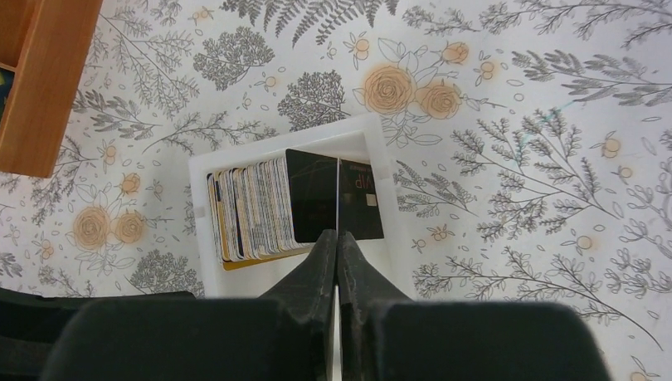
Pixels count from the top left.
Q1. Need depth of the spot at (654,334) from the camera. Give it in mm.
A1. ~224 mm

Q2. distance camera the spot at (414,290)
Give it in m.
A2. ~0.257 m

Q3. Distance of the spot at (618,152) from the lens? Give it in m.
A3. ~0.240 m

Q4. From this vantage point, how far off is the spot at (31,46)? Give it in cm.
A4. ~30.0 cm

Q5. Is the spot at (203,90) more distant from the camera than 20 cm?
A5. yes

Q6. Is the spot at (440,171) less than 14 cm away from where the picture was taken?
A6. no

